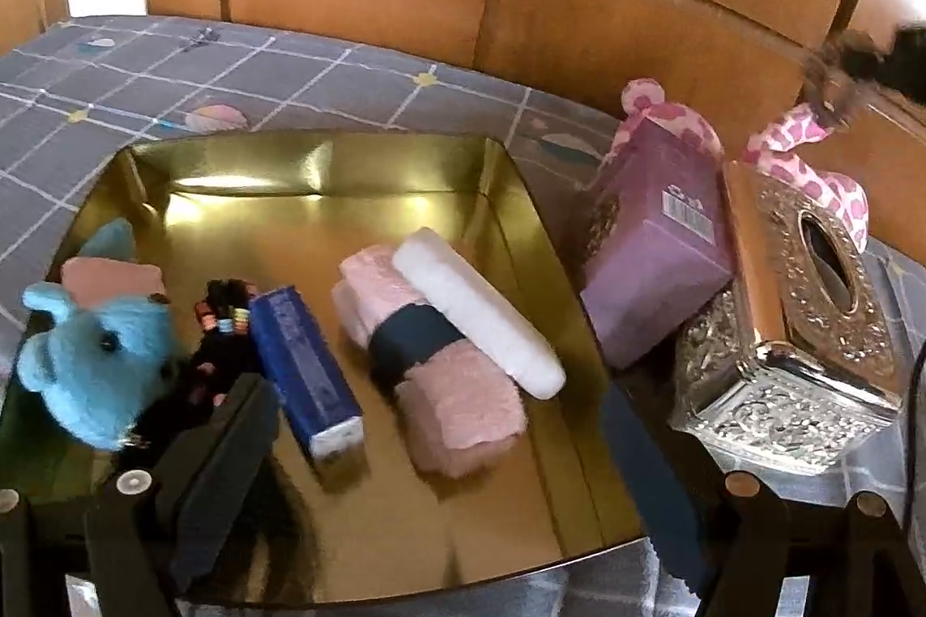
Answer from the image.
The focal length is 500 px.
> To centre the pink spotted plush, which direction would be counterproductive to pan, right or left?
Left.
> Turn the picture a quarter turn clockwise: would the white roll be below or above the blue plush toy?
Below.
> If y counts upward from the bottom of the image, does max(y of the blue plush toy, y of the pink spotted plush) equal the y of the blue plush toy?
No.
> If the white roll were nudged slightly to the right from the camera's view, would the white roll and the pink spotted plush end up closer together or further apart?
Closer together.
